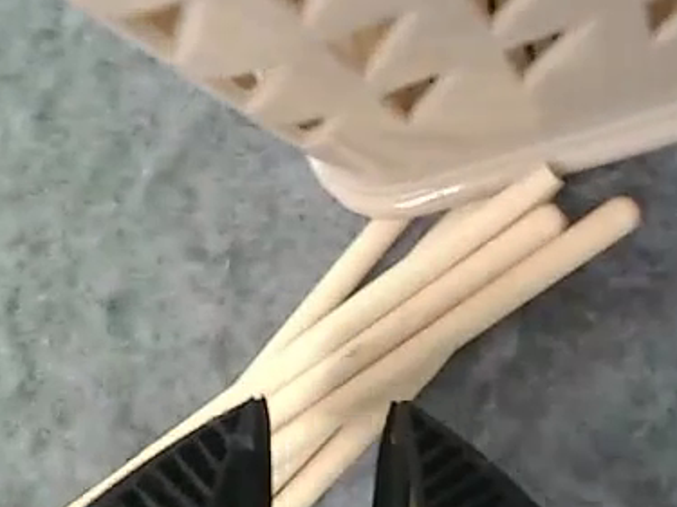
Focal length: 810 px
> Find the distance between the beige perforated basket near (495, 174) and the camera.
About 5.5 inches from the camera.
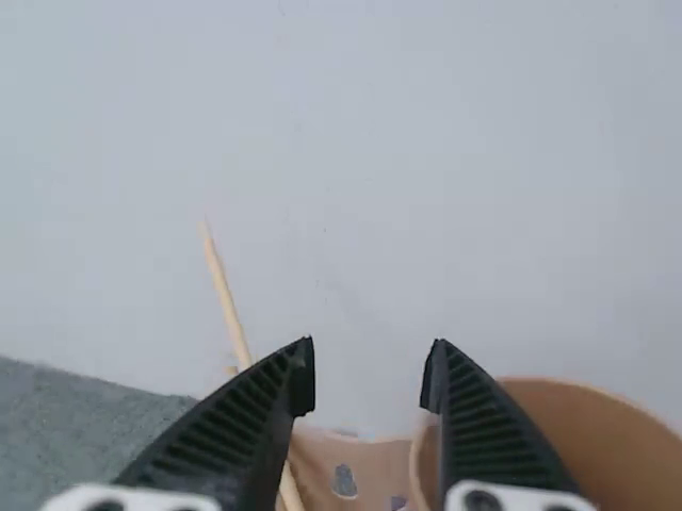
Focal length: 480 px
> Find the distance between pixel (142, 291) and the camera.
About 16.5 inches from the camera.
